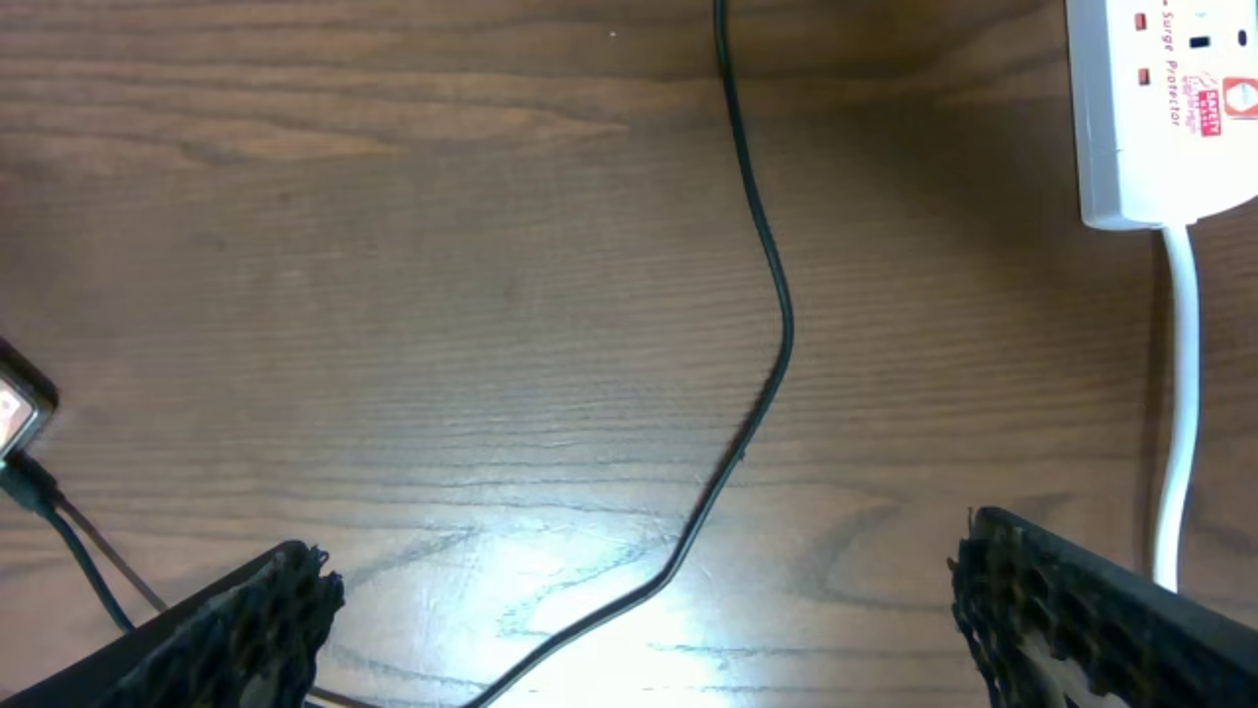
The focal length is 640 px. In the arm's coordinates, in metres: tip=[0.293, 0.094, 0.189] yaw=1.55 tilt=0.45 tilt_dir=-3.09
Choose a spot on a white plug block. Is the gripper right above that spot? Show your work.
White plug block: at (1164, 52)
Spot straight below the gripper: (640, 434)
Gap right in the image ≈ 0.212 m
Gap up in the image ≈ 0.160 m
Image right, in the arm's axes = (cos(yaw), sin(yaw)) = (cos(1.55), sin(1.55)) = (0.021, 1.000)
Image up, in the arm's axes = (-sin(yaw), cos(yaw)) = (-1.000, 0.021)
Move = gap right × image right + gap up × image up = 0.212 × (0.021, 1.000) + 0.160 × (-1.000, 0.021) = (-0.156, 0.215) m
Target = tip + move = (0.293, 0.094) + (-0.156, 0.215) = (0.137, 0.309) m
Distance to move = √((-0.156)² + 0.215²) = 0.266 m
Lined up (within 0.02 m)? 0.266 ≥ 0.02, so no
